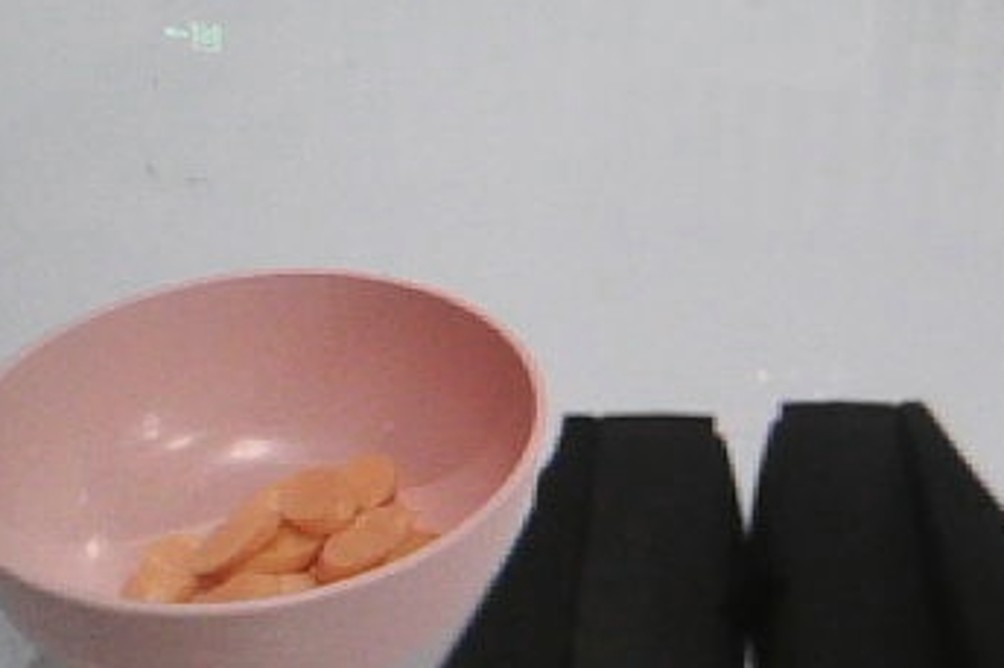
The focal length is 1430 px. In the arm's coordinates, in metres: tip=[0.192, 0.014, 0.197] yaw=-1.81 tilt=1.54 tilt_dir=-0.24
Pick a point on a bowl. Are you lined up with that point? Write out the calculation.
Bowl: pixel (199, 392)
Where the gripper would land if lowered straight down: (750, 521)
Error right in the picture ~ -0.135 m
Error up in the picture ~ 0.230 m
Picture right, in the arm's axes = (cos(yaw), sin(yaw)) = (cos(-1.81), sin(-1.81)) = (-0.237, -0.972)
Picture up, in the arm's axes = (-sin(yaw), cos(yaw)) = (0.972, -0.237)
Move = error right * picture right + error up * picture up = -0.135 * (-0.237, -0.972) + 0.230 * (0.972, -0.237) = (0.256, 0.077) m
Goal = tip + move = (0.192, 0.014) + (0.256, 0.077) = (0.448, 0.091) m
Distance to move = sqrt(0.256**2 + 0.077**2) = 0.267 m
Lined up (within 0.02 m)? 0.267 >= 0.02, so no
